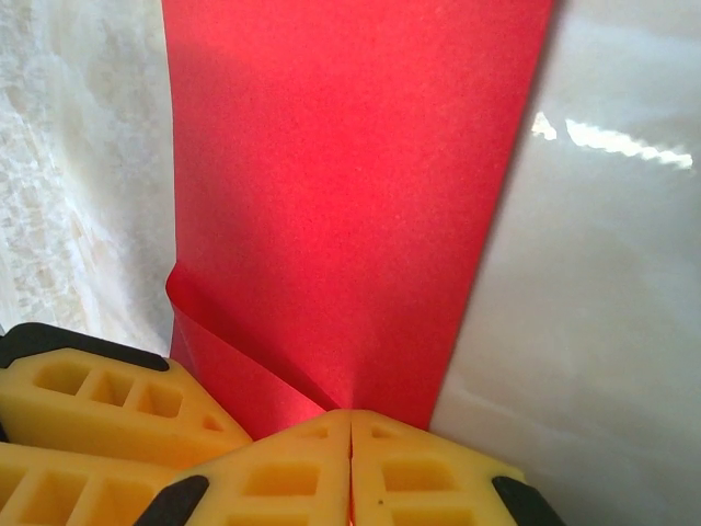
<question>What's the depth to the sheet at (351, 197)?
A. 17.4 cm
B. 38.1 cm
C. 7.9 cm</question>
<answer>C. 7.9 cm</answer>
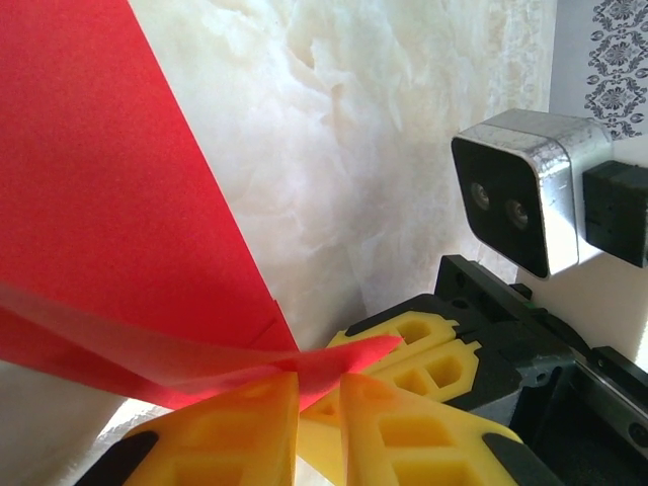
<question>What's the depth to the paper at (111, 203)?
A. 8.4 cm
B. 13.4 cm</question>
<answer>A. 8.4 cm</answer>
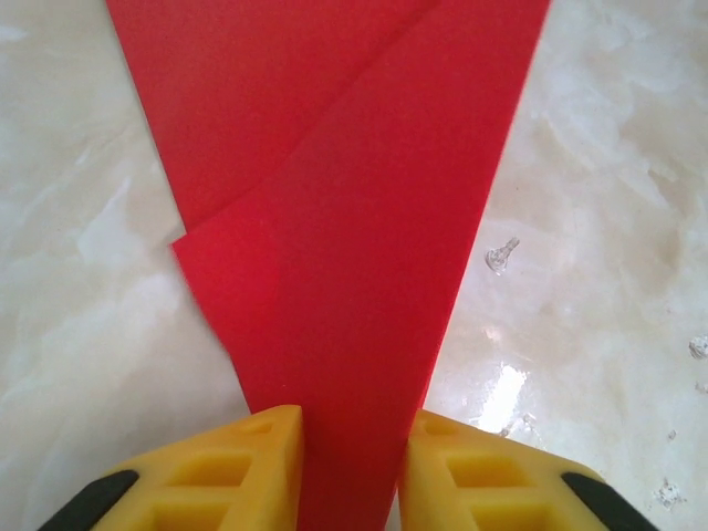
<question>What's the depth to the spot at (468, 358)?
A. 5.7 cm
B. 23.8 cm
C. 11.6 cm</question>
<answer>C. 11.6 cm</answer>
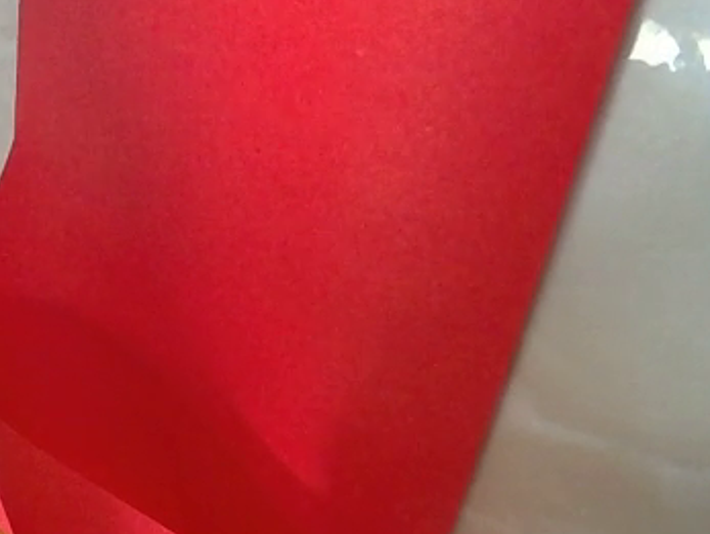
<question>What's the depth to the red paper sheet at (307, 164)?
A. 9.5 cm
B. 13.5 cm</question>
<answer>A. 9.5 cm</answer>
